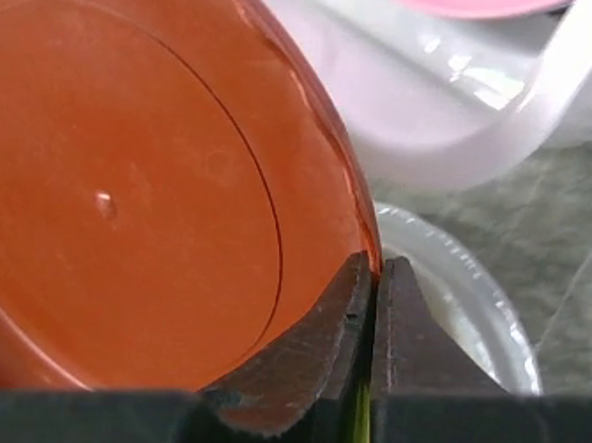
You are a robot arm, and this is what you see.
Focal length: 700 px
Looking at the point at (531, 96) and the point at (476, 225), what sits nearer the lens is the point at (531, 96).
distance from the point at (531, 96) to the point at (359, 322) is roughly 82 millimeters
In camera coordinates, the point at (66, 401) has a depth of 37 millimeters.
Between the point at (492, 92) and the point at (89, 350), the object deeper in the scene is the point at (492, 92).
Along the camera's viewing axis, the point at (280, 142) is 147 millimeters out.
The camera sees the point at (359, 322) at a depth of 105 millimeters.
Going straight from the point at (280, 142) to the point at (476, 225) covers 217 millimeters.
